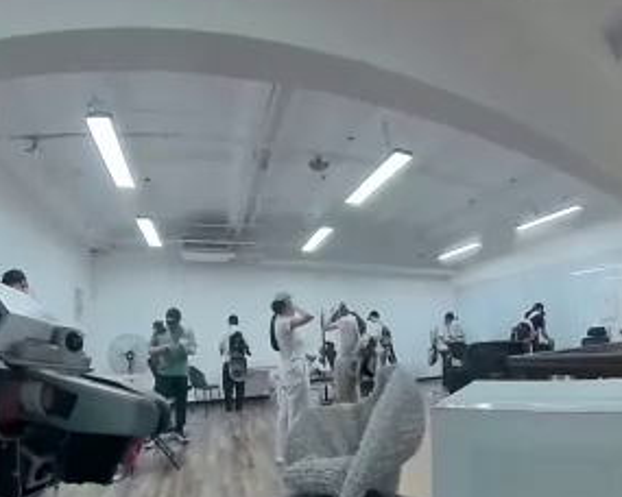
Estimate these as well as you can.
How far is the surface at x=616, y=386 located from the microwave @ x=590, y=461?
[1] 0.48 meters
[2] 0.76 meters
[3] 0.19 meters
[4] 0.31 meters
[3]
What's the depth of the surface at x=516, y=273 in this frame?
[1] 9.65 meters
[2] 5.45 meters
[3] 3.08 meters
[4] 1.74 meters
[2]
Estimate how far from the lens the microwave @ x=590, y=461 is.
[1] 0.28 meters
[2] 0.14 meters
[1]
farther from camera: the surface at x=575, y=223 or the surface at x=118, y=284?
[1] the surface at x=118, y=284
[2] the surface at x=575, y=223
[1]
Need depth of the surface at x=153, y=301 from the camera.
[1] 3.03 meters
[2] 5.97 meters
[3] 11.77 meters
[2]
